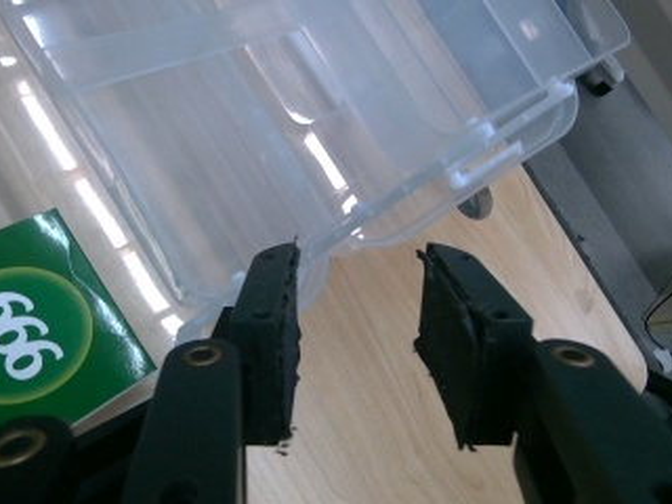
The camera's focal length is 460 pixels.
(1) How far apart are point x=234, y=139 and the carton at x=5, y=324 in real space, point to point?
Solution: 19.3 centimetres
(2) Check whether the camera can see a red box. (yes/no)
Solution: no
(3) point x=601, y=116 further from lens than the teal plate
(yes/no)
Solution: not in frame
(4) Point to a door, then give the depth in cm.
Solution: not in frame
